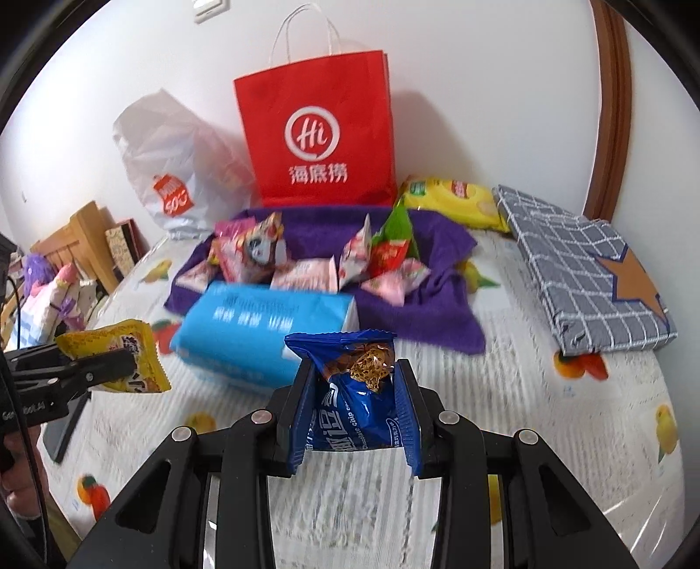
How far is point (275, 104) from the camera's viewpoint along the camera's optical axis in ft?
0.990

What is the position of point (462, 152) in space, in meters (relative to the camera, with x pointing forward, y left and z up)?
(0.420, -0.199, 0.270)

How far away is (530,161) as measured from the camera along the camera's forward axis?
39.6 cm

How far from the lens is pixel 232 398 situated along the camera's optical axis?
216 millimetres

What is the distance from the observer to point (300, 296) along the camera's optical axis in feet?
0.721

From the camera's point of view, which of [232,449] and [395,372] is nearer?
[232,449]

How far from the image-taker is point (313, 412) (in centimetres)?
10.6

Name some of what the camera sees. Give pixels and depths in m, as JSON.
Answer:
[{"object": "grey checked cushion", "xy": [586, 271], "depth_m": 0.274}, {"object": "blue chocolate chip cookie packet", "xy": [355, 394], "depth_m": 0.109}]

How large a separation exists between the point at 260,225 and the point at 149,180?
0.325 metres

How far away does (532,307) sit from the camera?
0.264m

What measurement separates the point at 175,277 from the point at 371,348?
32.0 centimetres

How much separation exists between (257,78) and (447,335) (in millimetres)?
416

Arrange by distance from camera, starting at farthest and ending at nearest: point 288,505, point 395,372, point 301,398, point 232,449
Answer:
point 288,505 → point 395,372 → point 301,398 → point 232,449

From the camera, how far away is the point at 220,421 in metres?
0.199

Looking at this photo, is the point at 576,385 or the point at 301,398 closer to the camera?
the point at 301,398

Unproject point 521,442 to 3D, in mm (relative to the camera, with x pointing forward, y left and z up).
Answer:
(61, -50, -44)

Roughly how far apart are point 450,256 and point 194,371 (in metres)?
0.297

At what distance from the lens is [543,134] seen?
35.1 cm
